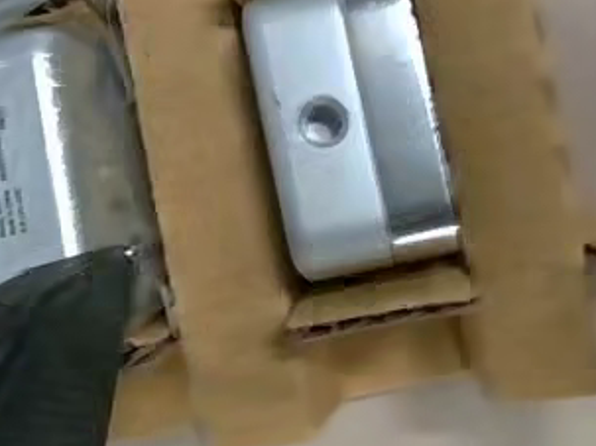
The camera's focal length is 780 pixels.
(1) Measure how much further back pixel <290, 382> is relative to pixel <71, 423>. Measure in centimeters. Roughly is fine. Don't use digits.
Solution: three centimetres
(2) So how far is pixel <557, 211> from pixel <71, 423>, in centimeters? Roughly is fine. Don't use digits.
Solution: seven centimetres
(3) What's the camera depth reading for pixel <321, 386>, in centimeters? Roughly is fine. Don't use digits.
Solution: eleven centimetres
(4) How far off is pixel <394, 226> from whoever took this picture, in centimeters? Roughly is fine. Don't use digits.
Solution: ten centimetres
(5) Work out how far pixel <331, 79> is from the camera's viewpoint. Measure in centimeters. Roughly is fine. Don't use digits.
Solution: eleven centimetres
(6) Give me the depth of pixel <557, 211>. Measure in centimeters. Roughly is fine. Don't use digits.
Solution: eleven centimetres
